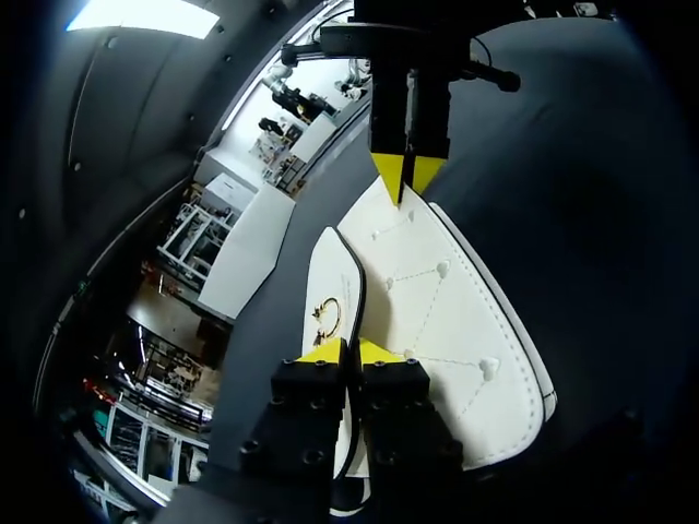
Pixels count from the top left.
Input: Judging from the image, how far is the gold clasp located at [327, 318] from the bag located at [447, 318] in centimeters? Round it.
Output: ~8 cm
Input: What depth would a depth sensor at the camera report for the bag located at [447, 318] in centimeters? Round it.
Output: ~9 cm
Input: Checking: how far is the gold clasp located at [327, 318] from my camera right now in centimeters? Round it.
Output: ~15 cm
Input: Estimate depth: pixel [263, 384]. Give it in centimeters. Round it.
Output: ~29 cm
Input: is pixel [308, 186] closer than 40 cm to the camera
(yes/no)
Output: no
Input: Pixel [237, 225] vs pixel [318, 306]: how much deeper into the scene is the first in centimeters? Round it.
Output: ~39 cm
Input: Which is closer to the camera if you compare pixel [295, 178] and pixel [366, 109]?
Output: pixel [366, 109]
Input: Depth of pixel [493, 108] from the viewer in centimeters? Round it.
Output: ~20 cm
